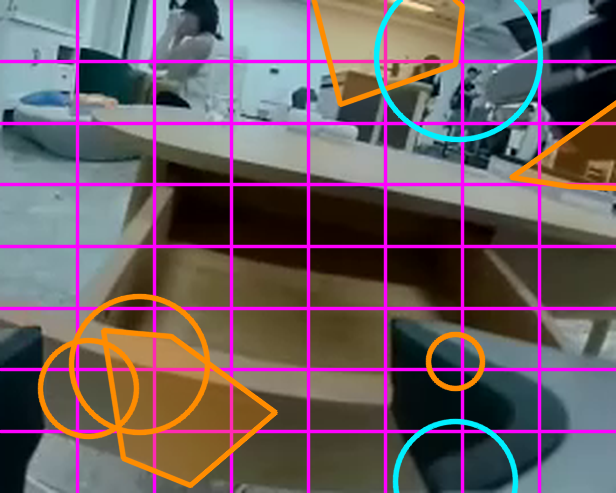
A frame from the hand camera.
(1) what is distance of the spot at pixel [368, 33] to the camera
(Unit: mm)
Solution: About 5010 millimetres.
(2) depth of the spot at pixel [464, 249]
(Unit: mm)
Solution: About 390 millimetres.
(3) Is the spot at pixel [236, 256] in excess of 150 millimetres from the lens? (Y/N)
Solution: Y.
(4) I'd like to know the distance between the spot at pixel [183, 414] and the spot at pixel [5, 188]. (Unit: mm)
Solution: About 1400 millimetres.
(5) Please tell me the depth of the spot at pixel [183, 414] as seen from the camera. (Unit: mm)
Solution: About 150 millimetres.
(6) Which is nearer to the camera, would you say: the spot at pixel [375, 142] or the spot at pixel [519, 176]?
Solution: The spot at pixel [519, 176].
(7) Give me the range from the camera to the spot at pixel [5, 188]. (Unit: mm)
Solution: About 992 millimetres.
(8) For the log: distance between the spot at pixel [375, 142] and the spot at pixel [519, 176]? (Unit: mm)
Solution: About 894 millimetres.
